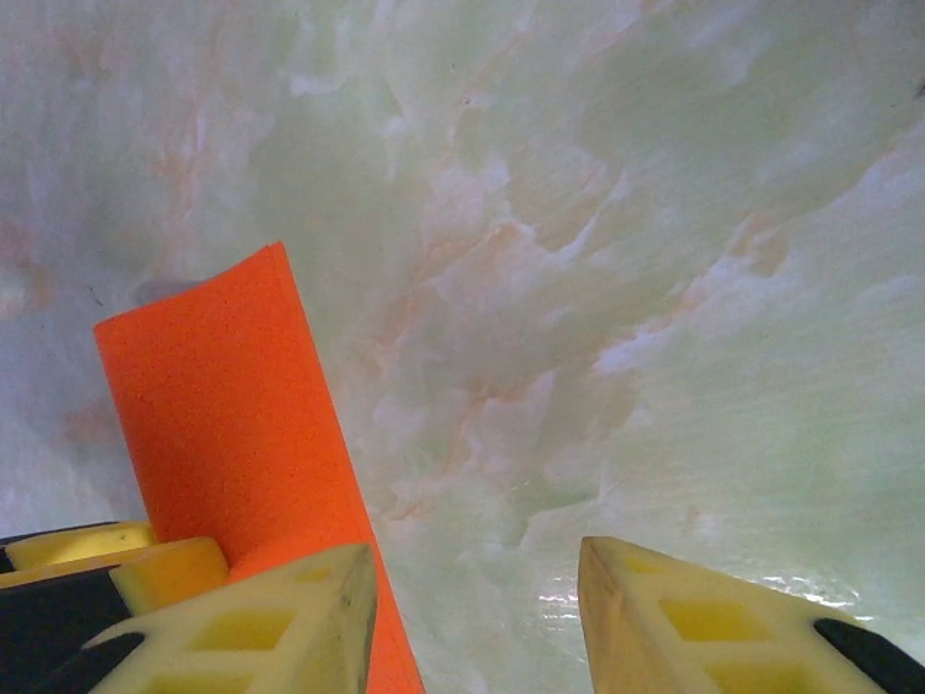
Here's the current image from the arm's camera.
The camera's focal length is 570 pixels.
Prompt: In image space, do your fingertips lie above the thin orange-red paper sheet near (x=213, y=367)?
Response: No.

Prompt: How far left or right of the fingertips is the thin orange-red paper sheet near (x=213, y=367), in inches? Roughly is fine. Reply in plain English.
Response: I'd say 3 inches to the left.

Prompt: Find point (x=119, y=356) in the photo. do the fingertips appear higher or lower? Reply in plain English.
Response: In the photo, the fingertips appear lower than point (x=119, y=356).

